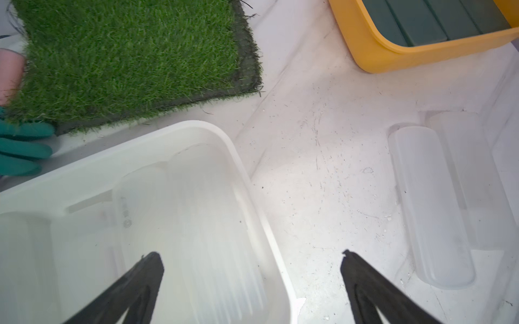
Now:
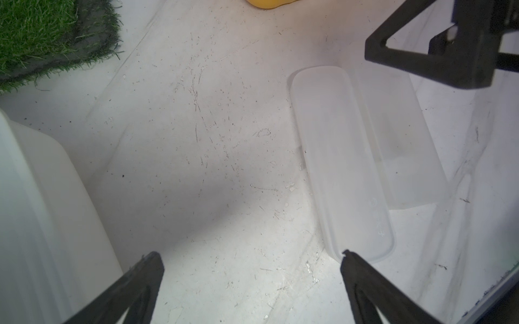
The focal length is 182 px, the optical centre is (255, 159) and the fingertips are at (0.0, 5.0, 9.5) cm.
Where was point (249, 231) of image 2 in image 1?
[356, 247]
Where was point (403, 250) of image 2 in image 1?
[480, 283]
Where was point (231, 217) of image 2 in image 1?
[343, 233]
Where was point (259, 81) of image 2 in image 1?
[365, 129]
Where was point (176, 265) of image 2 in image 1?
[301, 264]
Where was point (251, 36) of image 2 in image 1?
[358, 92]
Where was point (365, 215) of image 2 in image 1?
[450, 250]
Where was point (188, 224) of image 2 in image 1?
[310, 233]
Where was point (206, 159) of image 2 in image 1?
[324, 184]
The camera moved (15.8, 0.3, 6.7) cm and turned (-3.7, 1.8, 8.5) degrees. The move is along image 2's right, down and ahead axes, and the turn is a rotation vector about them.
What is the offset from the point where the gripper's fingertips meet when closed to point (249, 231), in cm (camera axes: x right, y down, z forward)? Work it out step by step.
Match in image 1: (356, 247)
Lens distortion: small
With the camera's turn undone = (356, 247) rotated by (3.7, -1.8, -8.5) degrees = (357, 217)
Shift in x = 357 − 249 = 108 px
Pixels from centre = 357 − 255 = 102 px
Depth = (focal length × move right − pixels from centre × move ahead) ÷ shift = (182 × 15.8 − 102 × 6.7) ÷ 108 = (2875.6 − 683.4) ÷ 108 = 2192.2 ÷ 108 = 20.3 cm
Right of the camera ≈ -0.6 cm
Down from the camera ≈ 7.5 cm
From the fingertips = (right, down, depth) − fingertips = (-0.6, 7.5, 20.3) − (0.0, 5.0, 9.5) = (-0.6, 2.5, 10.8) cm
Would closing now pinch that exact spot? no
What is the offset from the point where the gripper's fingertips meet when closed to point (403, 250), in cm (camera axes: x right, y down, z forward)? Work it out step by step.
Match in image 1: (480, 283)
Lens distortion: small
With the camera's turn undone = (480, 283) rotated by (3.7, -1.8, -8.5) degrees = (473, 231)
Shift in x = 473 − 403 = 70 px
Pixels from centre = 473 − 255 = 218 px
Depth = (focal length × move right − pixels from centre × move ahead) ÷ shift = (182 × 15.8 − 218 × 6.7) ÷ 70 = (2875.6 − 1460.6) ÷ 70 = 1415 ÷ 70 = 20.2 cm
Right of the camera ≈ 16.5 cm
Down from the camera ≈ 9.5 cm
From the fingertips = (right, down, depth) − fingertips = (16.5, 9.5, 20.2) − (0.0, 5.0, 9.5) = (16.5, 4.5, 10.7) cm
Would closing now pinch that exact spot? no
